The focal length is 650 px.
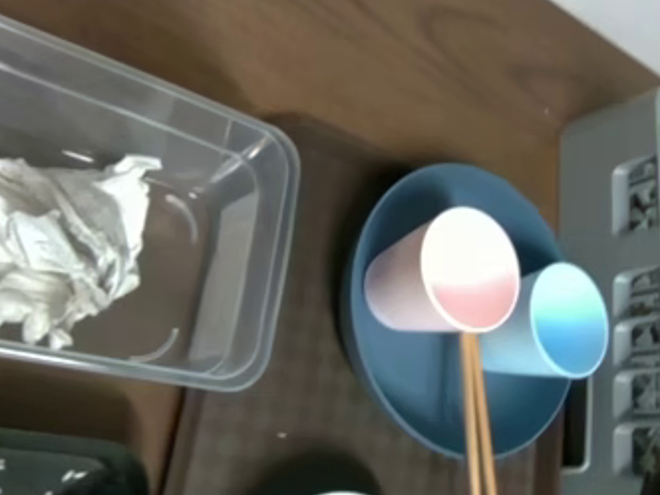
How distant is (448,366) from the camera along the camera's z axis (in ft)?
1.530

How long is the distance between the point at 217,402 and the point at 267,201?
0.415 feet

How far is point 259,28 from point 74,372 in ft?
0.844

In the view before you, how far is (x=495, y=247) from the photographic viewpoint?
0.403 metres

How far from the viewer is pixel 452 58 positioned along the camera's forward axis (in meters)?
0.545

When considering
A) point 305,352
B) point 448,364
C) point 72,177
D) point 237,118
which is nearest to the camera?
point 237,118

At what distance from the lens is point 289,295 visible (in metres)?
0.419

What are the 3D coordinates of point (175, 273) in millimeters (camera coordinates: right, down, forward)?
(-89, 16, 387)

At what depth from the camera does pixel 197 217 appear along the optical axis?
0.401m

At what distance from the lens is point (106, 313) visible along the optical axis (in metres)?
0.363

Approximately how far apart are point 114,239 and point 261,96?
162 mm

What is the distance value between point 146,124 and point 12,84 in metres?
0.062

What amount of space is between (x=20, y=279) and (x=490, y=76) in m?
0.408

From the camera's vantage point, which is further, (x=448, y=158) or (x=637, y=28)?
(x=637, y=28)

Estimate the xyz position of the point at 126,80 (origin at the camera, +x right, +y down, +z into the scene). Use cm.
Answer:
(-9.2, -7.6, 30.5)

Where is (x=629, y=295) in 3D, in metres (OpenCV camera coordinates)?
(0.237, 0.038, 0.492)

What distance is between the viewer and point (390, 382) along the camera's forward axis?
1.440 feet

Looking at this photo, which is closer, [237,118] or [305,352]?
[237,118]

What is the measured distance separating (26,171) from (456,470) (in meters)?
0.332

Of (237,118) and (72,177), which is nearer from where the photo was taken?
(237,118)

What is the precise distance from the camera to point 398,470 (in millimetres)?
429

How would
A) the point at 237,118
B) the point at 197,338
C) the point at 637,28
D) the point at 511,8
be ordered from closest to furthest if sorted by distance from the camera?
the point at 237,118
the point at 197,338
the point at 511,8
the point at 637,28

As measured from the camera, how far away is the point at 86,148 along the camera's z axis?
37.0cm
